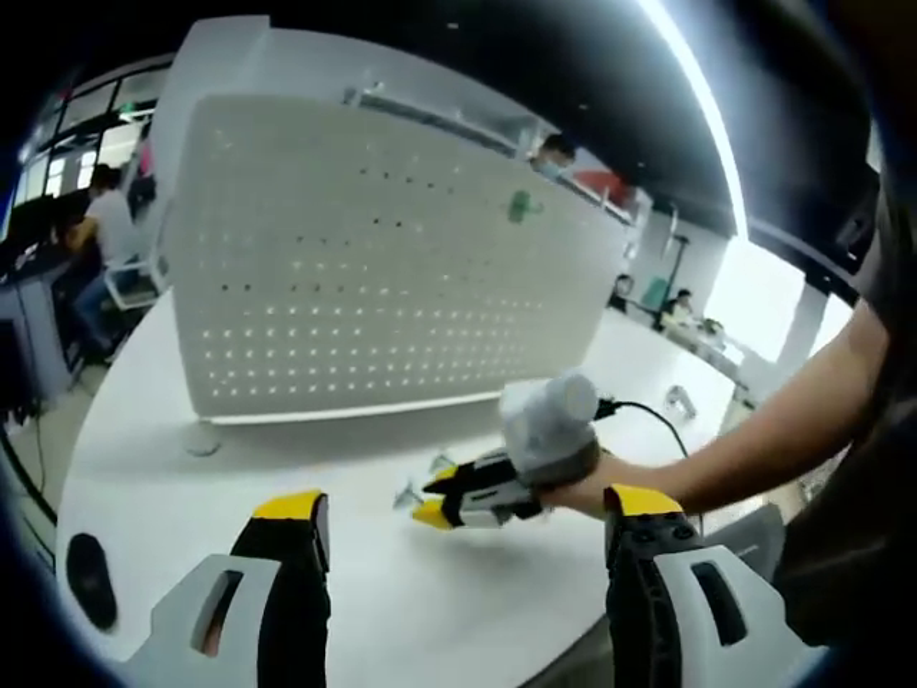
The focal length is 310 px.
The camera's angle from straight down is 67 degrees.
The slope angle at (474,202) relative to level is 90 degrees.
